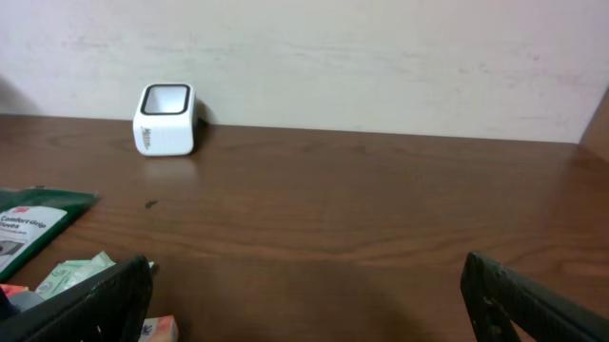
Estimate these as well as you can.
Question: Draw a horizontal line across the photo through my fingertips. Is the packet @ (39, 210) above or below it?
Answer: Above.

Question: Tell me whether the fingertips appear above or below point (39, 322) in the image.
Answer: Above.

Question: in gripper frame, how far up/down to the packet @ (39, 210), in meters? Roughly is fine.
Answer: Down: 0.12m.

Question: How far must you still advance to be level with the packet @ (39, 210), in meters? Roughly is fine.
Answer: Approx. 0.22m.

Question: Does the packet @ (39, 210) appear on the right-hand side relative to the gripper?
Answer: No.

